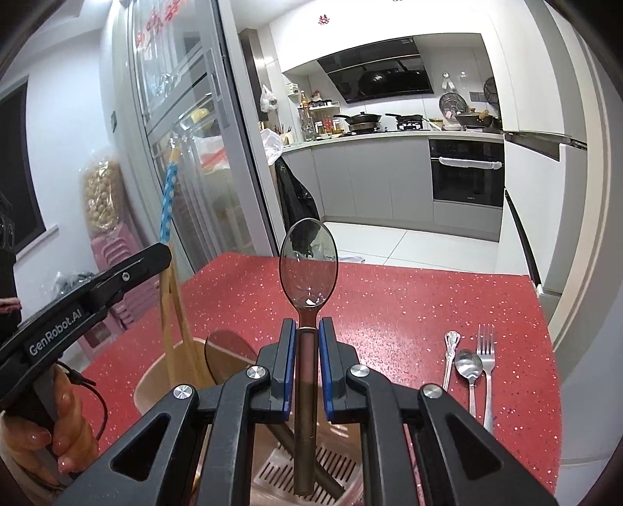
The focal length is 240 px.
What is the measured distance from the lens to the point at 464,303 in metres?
0.30

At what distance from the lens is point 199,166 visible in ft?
2.25

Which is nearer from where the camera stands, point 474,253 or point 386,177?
point 474,253

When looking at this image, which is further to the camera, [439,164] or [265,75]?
[265,75]

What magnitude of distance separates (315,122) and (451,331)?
94.57 inches

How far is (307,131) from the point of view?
7.008ft

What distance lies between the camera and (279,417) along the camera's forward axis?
65 mm

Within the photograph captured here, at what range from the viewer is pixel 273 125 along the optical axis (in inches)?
82.26

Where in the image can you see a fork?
[487,358]

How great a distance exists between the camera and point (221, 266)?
607 mm

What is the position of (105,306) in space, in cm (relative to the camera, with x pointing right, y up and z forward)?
(-9.5, -2.0, 8.4)

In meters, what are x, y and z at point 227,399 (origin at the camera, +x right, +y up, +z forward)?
(-0.024, -0.042, 0.063)

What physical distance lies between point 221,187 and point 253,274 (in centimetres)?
38.8

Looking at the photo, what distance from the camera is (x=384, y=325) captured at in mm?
313

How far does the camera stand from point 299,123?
2.10 meters

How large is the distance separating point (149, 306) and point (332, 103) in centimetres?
238.5

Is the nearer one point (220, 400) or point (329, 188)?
point (220, 400)

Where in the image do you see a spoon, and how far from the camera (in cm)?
(308,265), 13.5 cm

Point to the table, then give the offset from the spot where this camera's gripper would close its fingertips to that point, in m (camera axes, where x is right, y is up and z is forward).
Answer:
[409,296], offset (0.163, -0.012, 0.221)

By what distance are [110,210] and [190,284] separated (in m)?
1.03
